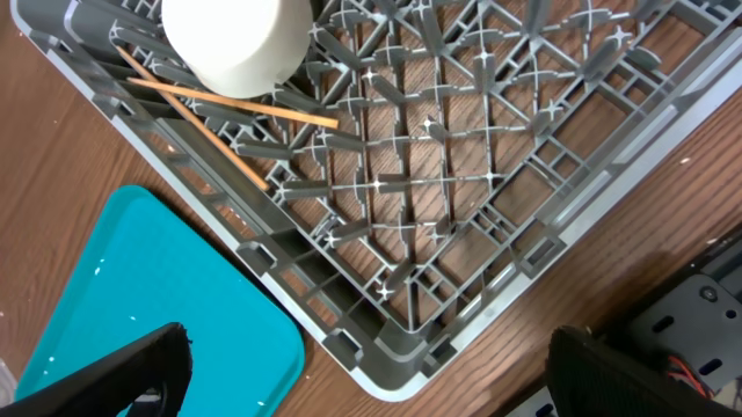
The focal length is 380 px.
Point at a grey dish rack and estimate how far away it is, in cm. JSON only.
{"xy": [395, 316], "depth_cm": 34.4}
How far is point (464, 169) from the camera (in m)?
0.32
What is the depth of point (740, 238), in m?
0.26
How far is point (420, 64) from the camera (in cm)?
32.8
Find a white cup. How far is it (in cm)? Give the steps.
Location: (238, 39)
Opposite edges: (174, 49), (306, 49)
Size in pixels = 306 - 174 = 132 px
True size ~ 10.1 cm
Depth = focal length * true size / size in pixels = 380 * 10.1 / 132 = 29.1 cm
